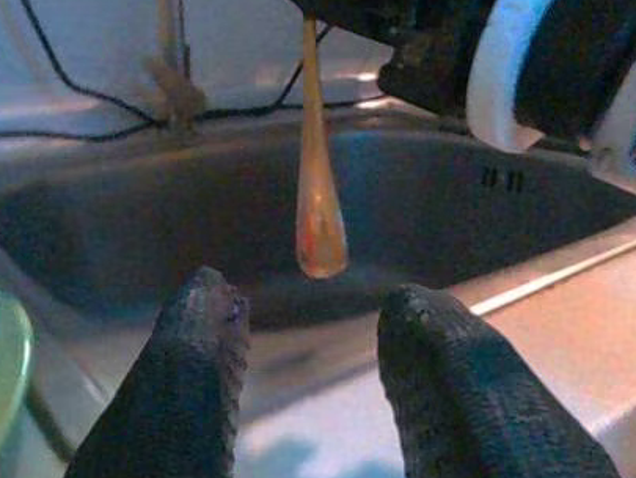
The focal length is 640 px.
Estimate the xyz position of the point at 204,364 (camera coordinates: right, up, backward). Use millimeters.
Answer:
(-13, -15, -75)

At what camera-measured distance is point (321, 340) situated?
26.0 centimetres

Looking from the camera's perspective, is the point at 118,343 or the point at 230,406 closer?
the point at 230,406

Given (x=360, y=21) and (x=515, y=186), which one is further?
(x=515, y=186)

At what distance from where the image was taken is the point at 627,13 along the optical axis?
161 mm

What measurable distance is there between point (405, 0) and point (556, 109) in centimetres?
5.7

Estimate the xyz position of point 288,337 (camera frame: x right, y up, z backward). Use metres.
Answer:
(-0.012, -0.041, -0.261)

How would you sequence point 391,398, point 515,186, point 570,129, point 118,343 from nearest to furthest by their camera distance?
point 391,398, point 570,129, point 118,343, point 515,186

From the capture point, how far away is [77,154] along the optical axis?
0.561m

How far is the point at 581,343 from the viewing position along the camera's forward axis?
27.5 centimetres

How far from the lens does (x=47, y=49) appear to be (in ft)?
1.873

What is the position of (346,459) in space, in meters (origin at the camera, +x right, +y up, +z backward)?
(0.009, -0.070, -0.200)

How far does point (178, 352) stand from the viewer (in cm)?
7.5

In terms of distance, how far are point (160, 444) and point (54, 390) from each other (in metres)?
0.172

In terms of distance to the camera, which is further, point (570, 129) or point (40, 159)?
point (40, 159)

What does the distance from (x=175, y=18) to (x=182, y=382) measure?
1.958ft

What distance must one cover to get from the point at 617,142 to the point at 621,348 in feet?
0.458

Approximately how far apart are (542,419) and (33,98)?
0.606 meters

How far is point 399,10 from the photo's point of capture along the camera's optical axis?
19.9 centimetres

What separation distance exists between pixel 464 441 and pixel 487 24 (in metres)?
0.138

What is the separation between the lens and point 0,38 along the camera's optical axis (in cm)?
54.7

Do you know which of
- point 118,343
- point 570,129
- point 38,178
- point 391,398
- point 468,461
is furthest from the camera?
point 38,178

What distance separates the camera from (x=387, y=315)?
0.098m
